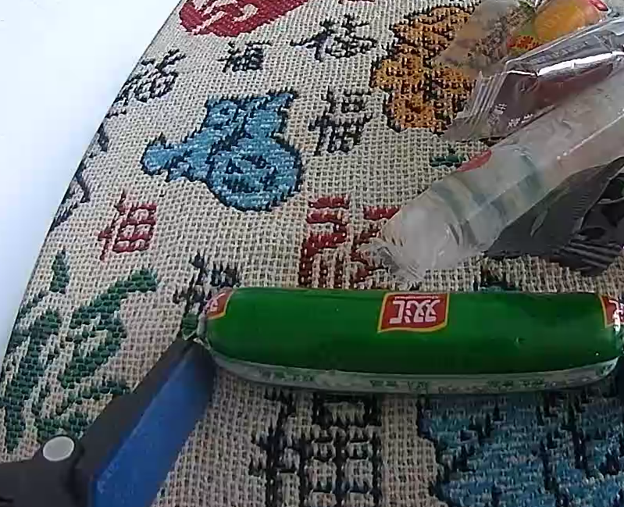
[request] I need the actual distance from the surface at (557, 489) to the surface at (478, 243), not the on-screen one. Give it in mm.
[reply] 64
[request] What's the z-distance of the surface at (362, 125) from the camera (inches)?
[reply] 6.1
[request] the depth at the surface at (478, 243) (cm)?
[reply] 11.6
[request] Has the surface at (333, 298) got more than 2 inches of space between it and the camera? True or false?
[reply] True
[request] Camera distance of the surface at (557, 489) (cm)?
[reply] 9.0
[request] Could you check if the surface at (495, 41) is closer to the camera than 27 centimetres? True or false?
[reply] True
